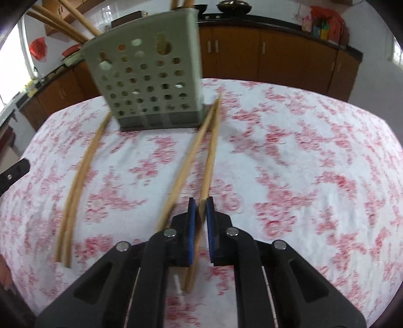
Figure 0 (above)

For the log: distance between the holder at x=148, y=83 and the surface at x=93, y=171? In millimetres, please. 128 mm
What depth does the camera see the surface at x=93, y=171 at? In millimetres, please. 163 mm
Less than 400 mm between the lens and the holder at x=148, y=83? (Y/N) Y
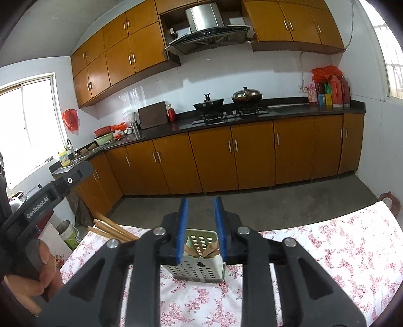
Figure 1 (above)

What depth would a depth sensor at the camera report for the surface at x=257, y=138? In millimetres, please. 1259 mm
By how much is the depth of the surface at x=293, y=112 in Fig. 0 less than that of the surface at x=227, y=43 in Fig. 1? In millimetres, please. 1117 mm
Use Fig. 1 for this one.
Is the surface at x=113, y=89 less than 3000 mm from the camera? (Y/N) Y
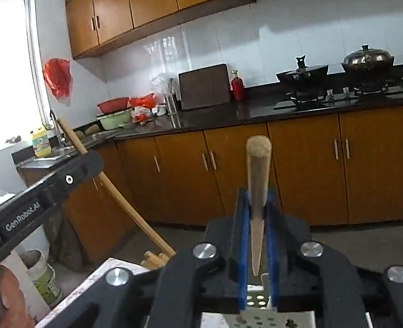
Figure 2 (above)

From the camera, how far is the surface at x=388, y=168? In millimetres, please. 1210 mm
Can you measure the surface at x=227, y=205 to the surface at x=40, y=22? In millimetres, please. 2107 mm
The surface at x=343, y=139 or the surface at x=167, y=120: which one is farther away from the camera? the surface at x=167, y=120
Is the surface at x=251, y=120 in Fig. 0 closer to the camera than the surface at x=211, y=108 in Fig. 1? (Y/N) Y
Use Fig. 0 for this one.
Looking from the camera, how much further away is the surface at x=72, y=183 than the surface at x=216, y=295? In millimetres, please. 71 mm
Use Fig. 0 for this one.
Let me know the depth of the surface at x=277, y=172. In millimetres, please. 143 mm
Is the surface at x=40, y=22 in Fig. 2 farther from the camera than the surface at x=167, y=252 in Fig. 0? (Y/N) Y
